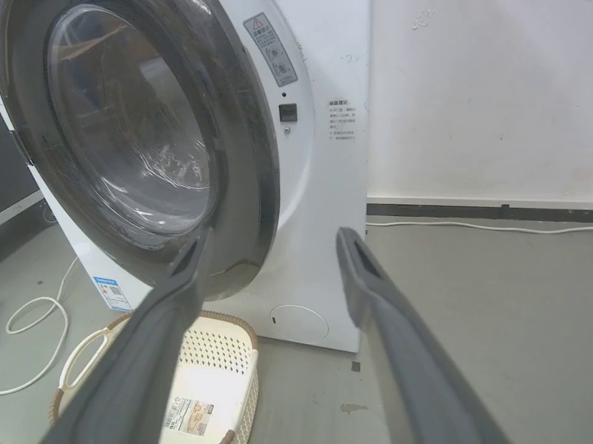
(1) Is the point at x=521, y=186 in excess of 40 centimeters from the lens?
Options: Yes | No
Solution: Yes
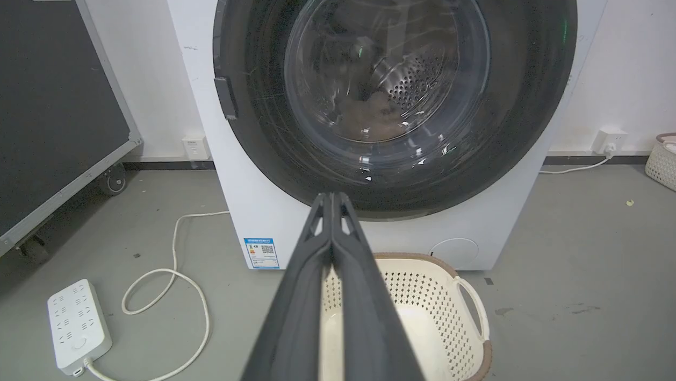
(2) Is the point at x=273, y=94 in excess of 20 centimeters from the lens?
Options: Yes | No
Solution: Yes
